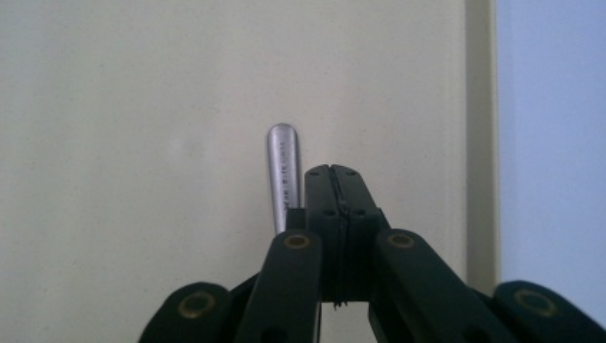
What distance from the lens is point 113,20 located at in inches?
5.79

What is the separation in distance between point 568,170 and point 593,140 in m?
0.022

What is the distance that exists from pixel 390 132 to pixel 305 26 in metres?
0.066

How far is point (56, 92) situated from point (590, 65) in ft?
0.867

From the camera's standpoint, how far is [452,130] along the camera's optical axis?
149 mm

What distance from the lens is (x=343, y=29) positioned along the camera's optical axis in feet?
0.501

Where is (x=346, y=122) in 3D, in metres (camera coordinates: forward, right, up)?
(0.147, 0.021, 0.023)

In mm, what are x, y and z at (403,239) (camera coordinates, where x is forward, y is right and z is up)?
(69, 23, -15)

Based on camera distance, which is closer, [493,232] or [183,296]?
[183,296]

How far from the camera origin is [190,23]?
0.149 metres

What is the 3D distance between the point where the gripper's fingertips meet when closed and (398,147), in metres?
0.053

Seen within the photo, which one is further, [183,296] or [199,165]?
[199,165]

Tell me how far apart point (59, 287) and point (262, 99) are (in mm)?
119

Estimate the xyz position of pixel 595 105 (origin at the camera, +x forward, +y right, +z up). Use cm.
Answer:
(15.8, 15.0, 3.4)

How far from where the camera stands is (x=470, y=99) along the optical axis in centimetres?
14.8

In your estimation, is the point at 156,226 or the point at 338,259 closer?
the point at 338,259

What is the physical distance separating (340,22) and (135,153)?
0.116 m

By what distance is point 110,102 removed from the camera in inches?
5.59

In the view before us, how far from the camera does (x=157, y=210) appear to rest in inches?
5.39

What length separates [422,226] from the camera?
5.60 inches

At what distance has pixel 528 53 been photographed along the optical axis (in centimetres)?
16.0

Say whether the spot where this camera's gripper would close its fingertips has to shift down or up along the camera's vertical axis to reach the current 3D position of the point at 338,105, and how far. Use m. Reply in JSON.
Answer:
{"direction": "up", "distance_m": 0.038}

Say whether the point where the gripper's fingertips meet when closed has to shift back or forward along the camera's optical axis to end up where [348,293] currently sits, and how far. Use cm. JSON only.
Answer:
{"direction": "back", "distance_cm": 3.6}

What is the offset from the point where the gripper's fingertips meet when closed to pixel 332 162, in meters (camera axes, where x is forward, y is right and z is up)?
(0.032, 0.005, 0.011)

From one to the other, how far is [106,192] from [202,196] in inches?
1.66
